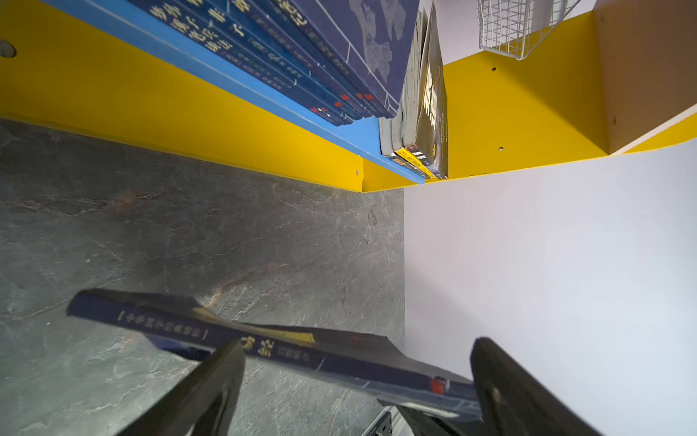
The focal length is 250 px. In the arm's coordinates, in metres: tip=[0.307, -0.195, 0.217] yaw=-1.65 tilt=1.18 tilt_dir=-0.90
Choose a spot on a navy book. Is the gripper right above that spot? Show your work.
Navy book: at (202, 29)
Going straight down, the gripper lands at: (301, 347)
Gap right in the image ≈ -0.046 m
Gap up in the image ≈ 0.123 m
Image right, in the arm's axes = (cos(yaw), sin(yaw)) = (cos(-1.65), sin(-1.65)) = (-0.079, -0.997)
Image up, in the arm's axes = (-sin(yaw), cos(yaw)) = (0.997, -0.079)
Move = gap right · image right + gap up · image up = -0.046 · (-0.079, -0.997) + 0.123 · (0.997, -0.079) = (0.126, 0.036) m
New position = tip + move = (0.307, -0.195) + (0.126, 0.036) = (0.433, -0.159) m
Length of the move = √(0.126² + 0.036²) = 0.131 m
Lined up (within 0.02 m)? 0.131 ≥ 0.02, so no
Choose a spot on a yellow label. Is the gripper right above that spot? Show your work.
Yellow label: at (403, 152)
Going straight down, the gripper lands at: (301, 347)
Gap right in the image ≈ 0.172 m
Gap up in the image ≈ 0.158 m
Image right, in the arm's axes = (cos(yaw), sin(yaw)) = (cos(-1.65), sin(-1.65)) = (-0.079, -0.997)
Image up, in the arm's axes = (-sin(yaw), cos(yaw)) = (0.997, -0.079)
Move = gap right · image right + gap up · image up = 0.172 · (-0.079, -0.997) + 0.158 · (0.997, -0.079) = (0.144, -0.184) m
New position = tip + move = (0.307, -0.195) + (0.144, -0.184) = (0.451, -0.379) m
Length of the move = √(0.144² + (-0.184)²) = 0.234 m
Lined up (within 0.02 m)? 0.234 ≥ 0.02, so no
